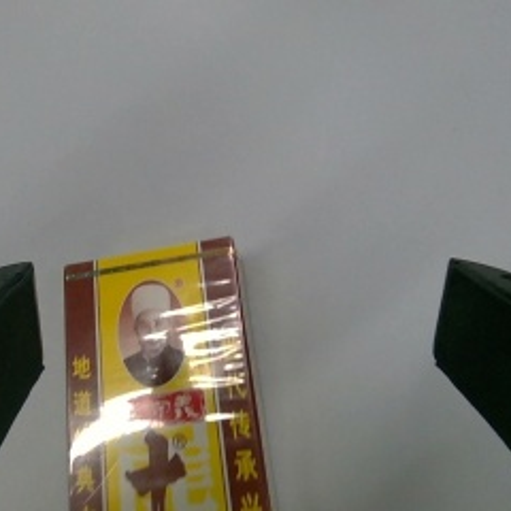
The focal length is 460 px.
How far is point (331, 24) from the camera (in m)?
0.190
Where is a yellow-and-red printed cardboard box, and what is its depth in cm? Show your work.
Pixel: (162, 409)
Opposite edges: (69, 379), (252, 374)
Apparent size = √((252 - 69)² + (379 - 374)²) = 183 px
Actual size ≈ 5.8 cm
Depth = focal length · actual size / apparent size = 460 · 5.8 / 183 = 14.6 cm
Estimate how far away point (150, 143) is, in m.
0.194
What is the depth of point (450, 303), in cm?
8.9
